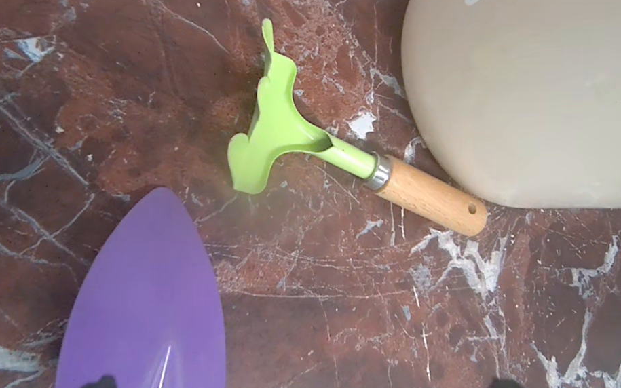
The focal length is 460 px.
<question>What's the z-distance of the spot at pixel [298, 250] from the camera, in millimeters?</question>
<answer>Maybe 241 mm.</answer>
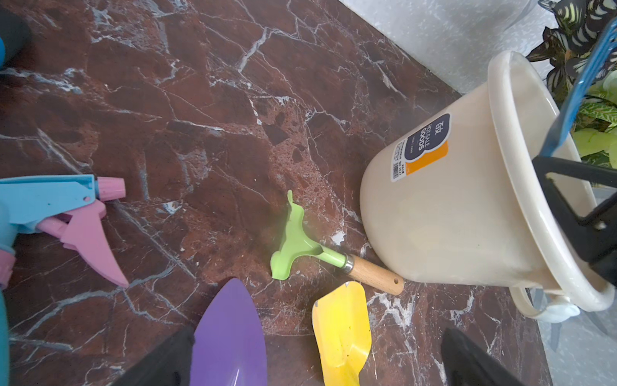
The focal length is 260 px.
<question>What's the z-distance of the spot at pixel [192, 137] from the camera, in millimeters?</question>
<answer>Maybe 232 mm.</answer>
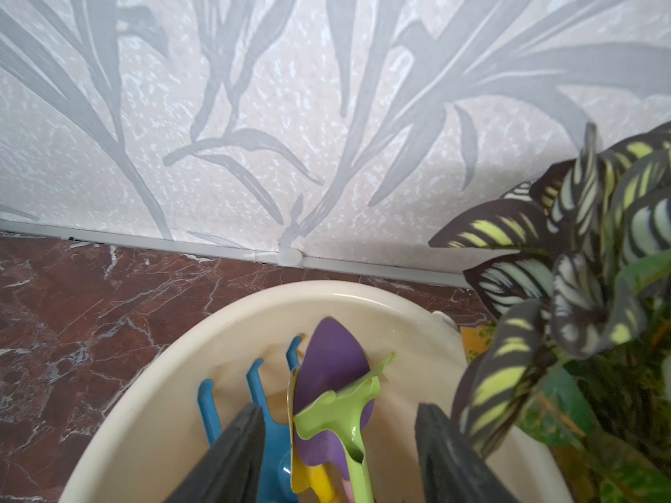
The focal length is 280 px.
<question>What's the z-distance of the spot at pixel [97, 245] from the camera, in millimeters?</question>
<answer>Maybe 457 mm.</answer>
